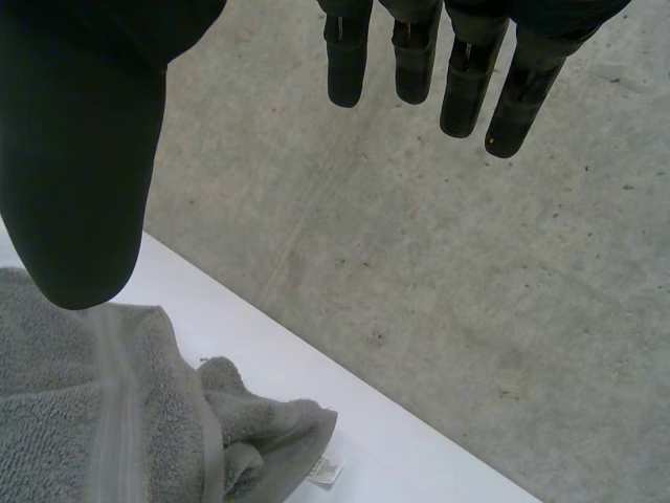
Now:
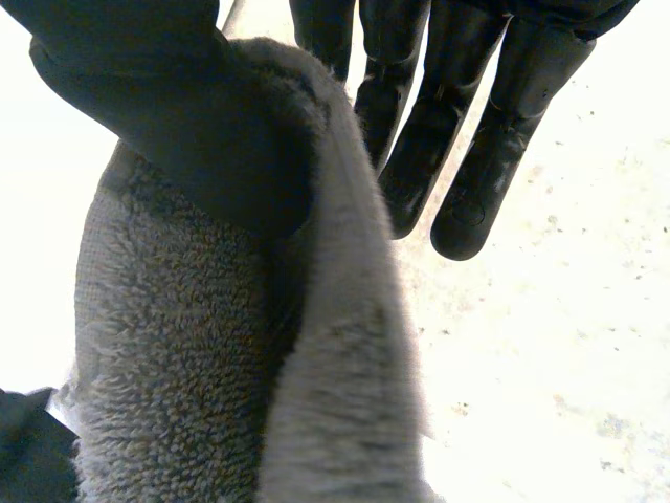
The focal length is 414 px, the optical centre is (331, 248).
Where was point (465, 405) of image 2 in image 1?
[379, 336]
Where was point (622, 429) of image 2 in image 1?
[522, 361]
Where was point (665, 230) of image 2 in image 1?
[586, 168]
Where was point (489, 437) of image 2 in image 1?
[400, 367]
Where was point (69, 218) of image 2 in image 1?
out of view
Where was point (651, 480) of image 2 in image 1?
[540, 406]
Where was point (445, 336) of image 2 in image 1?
[365, 268]
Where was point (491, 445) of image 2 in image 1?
[401, 375]
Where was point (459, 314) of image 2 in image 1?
[380, 247]
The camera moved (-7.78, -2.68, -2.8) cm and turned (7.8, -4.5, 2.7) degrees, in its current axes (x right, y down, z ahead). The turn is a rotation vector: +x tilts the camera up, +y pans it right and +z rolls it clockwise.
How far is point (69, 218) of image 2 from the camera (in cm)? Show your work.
Same point in image 1: out of view, so can't triangulate
Depth by eye ≈ 79.1 cm
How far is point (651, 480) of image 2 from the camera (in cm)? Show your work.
Same point in image 1: (540, 406)
Lens distortion: small
Corrected for the turn = (540, 406) rotated by (-7.8, 4.5, -2.7) degrees = (608, 472)
Parallax in x = 608 - 651 = -43 px
Pixels from centre = 608 - 331 = 277 px
Depth = (focal length * move right - pixels from centre * move ahead) / parallax = (414 * (-7.78) - 277 * (-2.8)) / (-43) = (-3220.92 - (-775.6)) / (-43) = -2445.32 / (-43) = 56.9 cm
